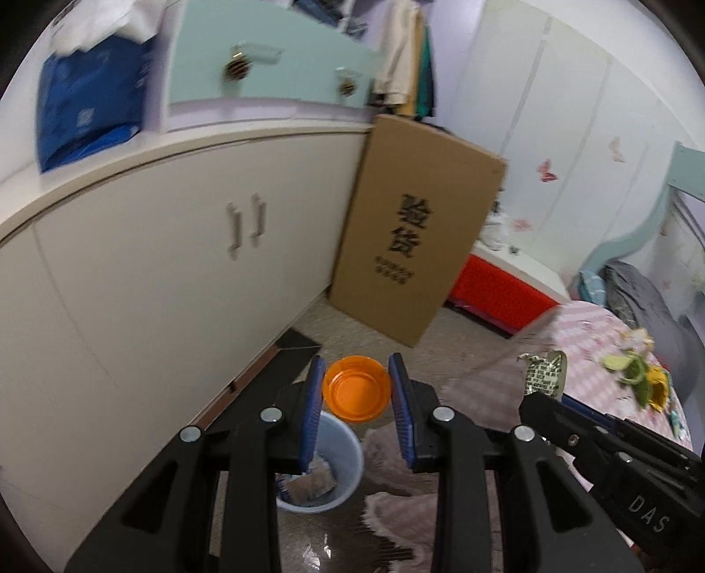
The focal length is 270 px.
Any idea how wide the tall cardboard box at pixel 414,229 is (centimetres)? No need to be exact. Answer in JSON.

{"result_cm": 45}

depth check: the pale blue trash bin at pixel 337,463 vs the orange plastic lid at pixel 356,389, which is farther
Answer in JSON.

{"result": "pale blue trash bin"}

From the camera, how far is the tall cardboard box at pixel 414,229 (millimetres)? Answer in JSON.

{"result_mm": 876}

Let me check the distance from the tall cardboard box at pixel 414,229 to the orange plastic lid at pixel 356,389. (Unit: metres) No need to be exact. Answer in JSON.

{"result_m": 0.83}

